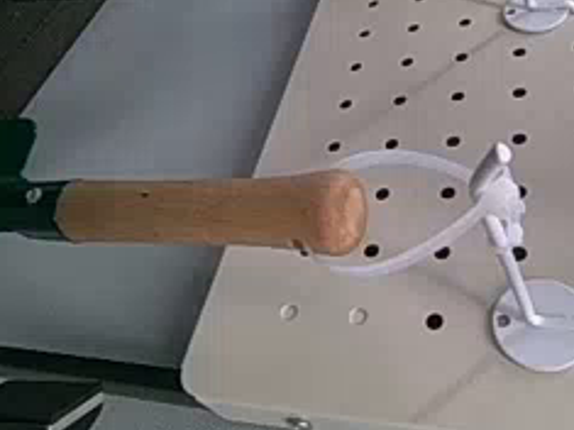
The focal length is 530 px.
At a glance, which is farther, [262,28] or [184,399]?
[262,28]

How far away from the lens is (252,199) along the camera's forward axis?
12.8 cm

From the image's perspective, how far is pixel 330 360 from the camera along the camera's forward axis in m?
0.196

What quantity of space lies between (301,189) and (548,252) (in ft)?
0.381

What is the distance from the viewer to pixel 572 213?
0.191m

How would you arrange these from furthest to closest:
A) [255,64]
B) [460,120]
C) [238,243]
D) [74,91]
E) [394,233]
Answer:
[74,91], [255,64], [460,120], [394,233], [238,243]

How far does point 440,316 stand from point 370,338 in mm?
27

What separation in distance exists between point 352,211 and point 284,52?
27.5 centimetres

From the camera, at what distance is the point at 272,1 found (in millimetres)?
413

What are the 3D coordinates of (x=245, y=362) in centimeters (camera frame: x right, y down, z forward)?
(-1.5, 5.6, 20.9)

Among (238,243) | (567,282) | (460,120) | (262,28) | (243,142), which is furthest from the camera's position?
(262,28)

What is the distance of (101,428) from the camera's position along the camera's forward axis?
0.247m

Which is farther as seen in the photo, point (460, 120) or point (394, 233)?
point (460, 120)

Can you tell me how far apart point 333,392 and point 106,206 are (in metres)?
0.100

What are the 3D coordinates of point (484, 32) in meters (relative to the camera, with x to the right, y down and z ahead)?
(0.105, -0.097, 0.266)

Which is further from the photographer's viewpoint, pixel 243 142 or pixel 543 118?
pixel 243 142

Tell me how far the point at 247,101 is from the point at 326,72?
7.4 centimetres

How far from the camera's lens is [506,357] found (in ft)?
0.564

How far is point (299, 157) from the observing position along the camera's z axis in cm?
26.3

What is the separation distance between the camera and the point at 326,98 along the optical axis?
28.1cm

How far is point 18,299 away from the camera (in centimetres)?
32.0

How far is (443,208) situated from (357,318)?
5.8cm

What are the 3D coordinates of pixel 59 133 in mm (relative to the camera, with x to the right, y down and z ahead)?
(-165, -61, 411)
